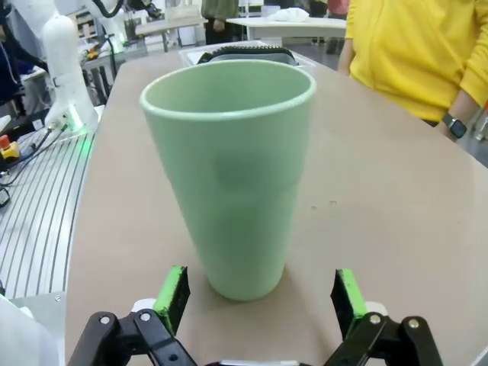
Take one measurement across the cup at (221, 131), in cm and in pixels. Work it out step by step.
Physical size ≈ 13.3 cm
Edge pixels: (201, 262), (233, 60)
Size in the image = √((233 - 201)² + (262 - 60)²) = 205 px
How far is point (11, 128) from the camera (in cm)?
158.1
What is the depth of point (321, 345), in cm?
17.6
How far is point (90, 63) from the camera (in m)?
1.764
